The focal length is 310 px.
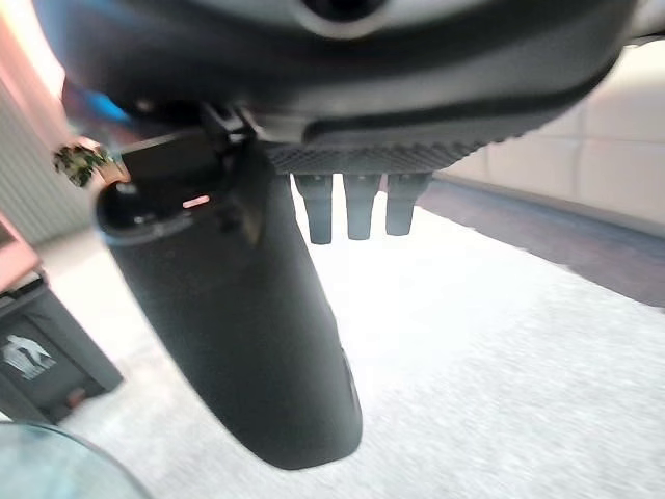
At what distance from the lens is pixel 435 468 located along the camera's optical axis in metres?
0.421

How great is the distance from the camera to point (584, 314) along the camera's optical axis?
53.5 centimetres

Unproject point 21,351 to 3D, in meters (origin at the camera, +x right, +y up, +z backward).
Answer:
(-0.666, -0.202, -0.660)

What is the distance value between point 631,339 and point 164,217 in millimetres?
644

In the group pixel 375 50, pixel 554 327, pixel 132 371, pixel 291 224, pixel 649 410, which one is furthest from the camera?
pixel 132 371

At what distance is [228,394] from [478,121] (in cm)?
7.3

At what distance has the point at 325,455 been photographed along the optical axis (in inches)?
3.23

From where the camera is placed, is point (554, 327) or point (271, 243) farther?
point (554, 327)

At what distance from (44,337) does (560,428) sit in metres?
0.978

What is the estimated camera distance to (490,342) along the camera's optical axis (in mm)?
559

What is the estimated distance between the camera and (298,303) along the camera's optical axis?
2.67 inches

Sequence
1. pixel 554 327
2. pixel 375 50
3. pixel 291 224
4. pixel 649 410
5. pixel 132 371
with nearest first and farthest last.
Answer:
pixel 375 50 → pixel 291 224 → pixel 649 410 → pixel 554 327 → pixel 132 371

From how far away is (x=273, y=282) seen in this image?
2.50 inches

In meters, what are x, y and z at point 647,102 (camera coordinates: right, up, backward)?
(0.490, 0.241, -0.480)

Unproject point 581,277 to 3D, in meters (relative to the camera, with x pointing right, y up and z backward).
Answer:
(0.483, -0.038, -0.610)

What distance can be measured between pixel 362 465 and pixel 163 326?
0.502m

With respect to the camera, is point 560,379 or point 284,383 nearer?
point 284,383

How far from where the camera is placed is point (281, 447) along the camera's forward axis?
0.077 meters

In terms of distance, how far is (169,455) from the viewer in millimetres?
610

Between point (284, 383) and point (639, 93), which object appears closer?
point (284, 383)

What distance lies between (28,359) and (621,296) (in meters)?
1.172

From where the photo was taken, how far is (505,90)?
0.046 meters

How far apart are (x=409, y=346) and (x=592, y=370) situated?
282mm
